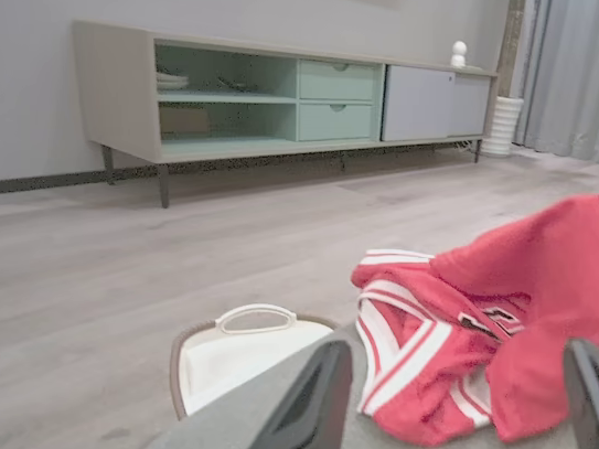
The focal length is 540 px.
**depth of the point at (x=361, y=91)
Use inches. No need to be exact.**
91 in.

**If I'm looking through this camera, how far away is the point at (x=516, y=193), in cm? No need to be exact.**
244 cm.

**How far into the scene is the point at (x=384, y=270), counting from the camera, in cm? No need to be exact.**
40 cm.

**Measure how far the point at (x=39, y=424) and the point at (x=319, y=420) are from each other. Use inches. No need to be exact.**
36 in.

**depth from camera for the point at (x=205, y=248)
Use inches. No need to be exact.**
63 in.

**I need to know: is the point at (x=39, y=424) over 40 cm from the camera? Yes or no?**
Yes.

